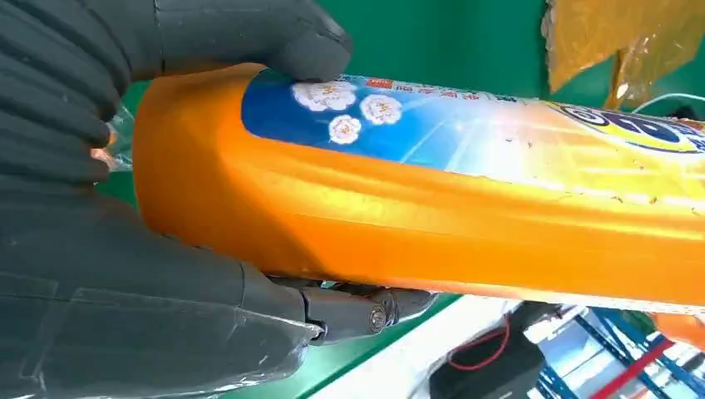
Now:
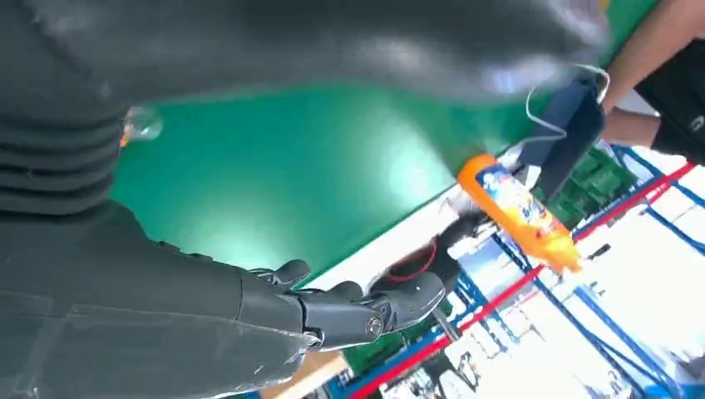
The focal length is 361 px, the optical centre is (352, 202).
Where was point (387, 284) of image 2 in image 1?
[450, 374]
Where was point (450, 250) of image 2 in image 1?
[526, 332]
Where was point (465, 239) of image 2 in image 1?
[546, 319]
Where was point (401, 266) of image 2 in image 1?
[467, 351]
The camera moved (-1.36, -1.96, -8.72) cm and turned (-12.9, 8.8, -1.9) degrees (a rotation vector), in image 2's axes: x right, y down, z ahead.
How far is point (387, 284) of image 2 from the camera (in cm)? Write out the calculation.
Match in image 1: (450, 374)
Lens distortion: small
Without the rotation = (450, 374) rotated by (12.9, -8.8, 1.9) degrees = (383, 281)
Disparity in x = 383 − 387 = -4 px, too small to triangulate
Estimated depth ≈ 94.5 cm
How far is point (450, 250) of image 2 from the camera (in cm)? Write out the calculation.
Match in image 1: (526, 332)
Lens distortion: small
Without the rotation = (526, 332) rotated by (12.9, -8.8, 1.9) degrees = (452, 245)
Disparity in y = 245 − 250 = -5 px, too small to triangulate
Estimated depth ≈ 95.2 cm
